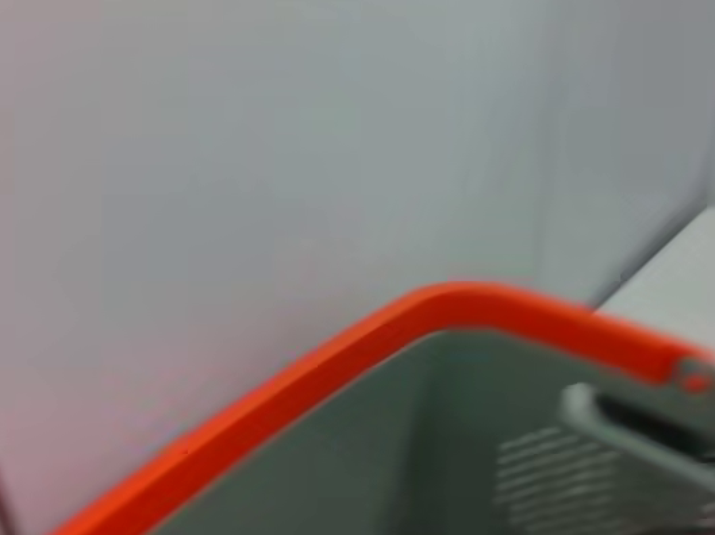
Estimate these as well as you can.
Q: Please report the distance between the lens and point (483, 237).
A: 524 millimeters
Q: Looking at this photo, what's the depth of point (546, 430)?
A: 424 millimeters
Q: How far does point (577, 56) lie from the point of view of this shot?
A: 544 millimeters
